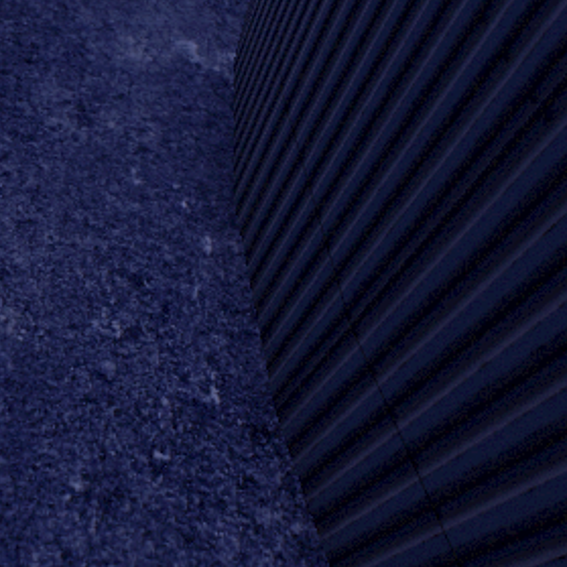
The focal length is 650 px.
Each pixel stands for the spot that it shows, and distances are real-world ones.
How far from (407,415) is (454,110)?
1173mm

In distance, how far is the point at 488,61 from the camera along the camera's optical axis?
2096 millimetres

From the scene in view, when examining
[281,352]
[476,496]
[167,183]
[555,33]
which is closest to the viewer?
[555,33]

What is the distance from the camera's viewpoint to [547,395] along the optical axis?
2.07m

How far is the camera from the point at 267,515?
3.39 metres

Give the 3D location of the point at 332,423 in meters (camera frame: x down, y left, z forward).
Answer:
(0.62, -0.21, 3.18)

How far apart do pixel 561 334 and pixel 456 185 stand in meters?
0.58

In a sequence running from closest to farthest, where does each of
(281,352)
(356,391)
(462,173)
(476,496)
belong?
(462,173) < (476,496) < (356,391) < (281,352)

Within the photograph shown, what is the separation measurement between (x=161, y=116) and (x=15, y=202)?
1.32 m

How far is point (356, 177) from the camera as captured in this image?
287 centimetres

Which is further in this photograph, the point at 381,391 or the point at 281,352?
the point at 281,352

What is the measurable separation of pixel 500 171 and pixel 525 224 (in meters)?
0.18

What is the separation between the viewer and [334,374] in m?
3.11

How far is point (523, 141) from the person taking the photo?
1.99m

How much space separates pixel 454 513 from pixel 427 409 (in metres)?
0.35

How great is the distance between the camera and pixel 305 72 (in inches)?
132

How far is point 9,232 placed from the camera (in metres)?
3.65

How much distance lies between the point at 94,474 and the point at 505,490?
184 cm

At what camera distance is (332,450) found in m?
3.21

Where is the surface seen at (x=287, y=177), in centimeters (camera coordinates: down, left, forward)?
(-60, -1, 356)

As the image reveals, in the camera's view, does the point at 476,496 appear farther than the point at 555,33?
Yes

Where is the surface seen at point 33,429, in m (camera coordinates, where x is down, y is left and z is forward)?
(0.69, 1.22, 3.16)

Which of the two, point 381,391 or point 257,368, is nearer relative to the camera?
point 381,391
